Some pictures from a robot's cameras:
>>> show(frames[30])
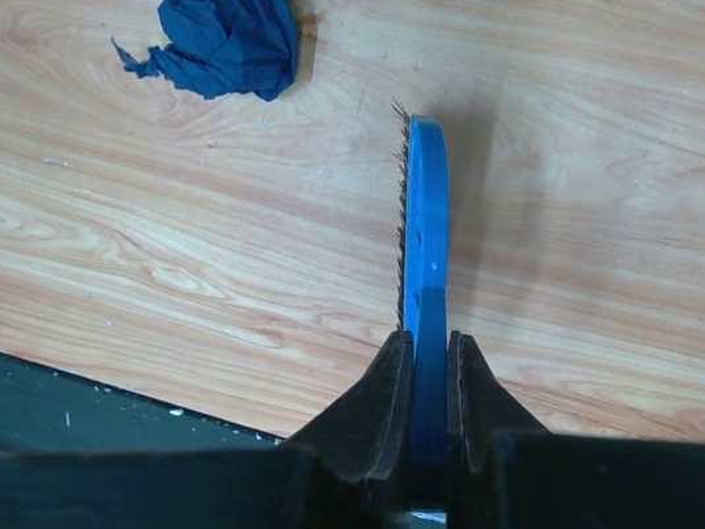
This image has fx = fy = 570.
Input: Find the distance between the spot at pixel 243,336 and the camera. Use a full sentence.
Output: As far as I can tell, the spot at pixel 243,336 is 29.7 centimetres from the camera.
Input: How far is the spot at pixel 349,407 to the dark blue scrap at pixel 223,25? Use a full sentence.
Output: Measured point to point, the spot at pixel 349,407 and the dark blue scrap at pixel 223,25 are 18.6 centimetres apart.
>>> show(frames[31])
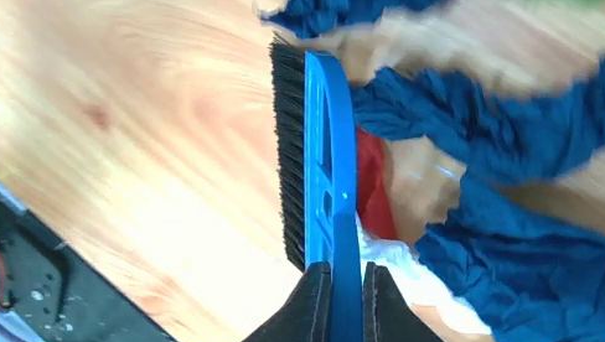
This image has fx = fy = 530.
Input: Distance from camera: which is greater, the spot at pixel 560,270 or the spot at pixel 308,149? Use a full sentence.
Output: Of the two, the spot at pixel 560,270 and the spot at pixel 308,149, the farther is the spot at pixel 308,149.
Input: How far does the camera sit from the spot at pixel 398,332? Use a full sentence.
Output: Seen from the camera, the spot at pixel 398,332 lies at a depth of 9.0 centimetres.
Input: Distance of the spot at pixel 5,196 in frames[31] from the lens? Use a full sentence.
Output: From the lens, the spot at pixel 5,196 in frames[31] is about 39.3 centimetres away.
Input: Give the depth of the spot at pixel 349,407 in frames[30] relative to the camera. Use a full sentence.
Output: Measured from the camera, the spot at pixel 349,407 in frames[30] is 9.5 centimetres away.
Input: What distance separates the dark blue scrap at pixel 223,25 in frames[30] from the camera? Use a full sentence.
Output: Measured from the camera, the dark blue scrap at pixel 223,25 in frames[30] is 23.1 centimetres away.
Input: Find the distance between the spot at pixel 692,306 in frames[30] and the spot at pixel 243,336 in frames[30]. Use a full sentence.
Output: Measured in 3D, the distance from the spot at pixel 692,306 in frames[30] to the spot at pixel 243,336 in frames[30] is 21.3 centimetres.
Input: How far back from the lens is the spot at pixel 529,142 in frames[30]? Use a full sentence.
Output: The depth of the spot at pixel 529,142 in frames[30] is 22.8 centimetres.
